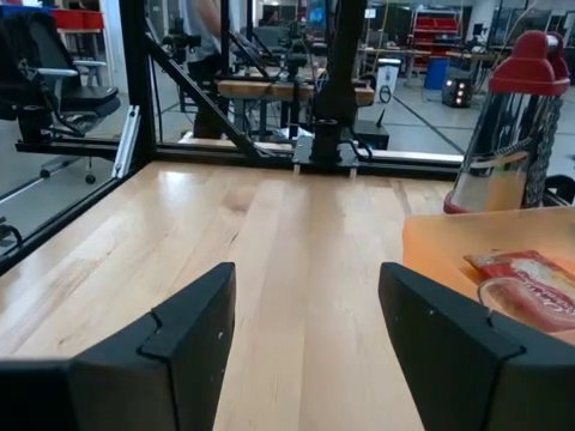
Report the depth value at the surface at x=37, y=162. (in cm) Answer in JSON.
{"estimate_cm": 315.9}
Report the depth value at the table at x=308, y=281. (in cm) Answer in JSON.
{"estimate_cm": 42.2}
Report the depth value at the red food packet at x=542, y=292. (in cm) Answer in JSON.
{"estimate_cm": 39.8}
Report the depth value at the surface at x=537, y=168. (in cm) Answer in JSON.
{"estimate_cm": 51.4}
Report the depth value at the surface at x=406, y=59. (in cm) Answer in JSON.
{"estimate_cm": 594.8}
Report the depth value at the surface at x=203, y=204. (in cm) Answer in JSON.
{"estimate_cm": 59.2}
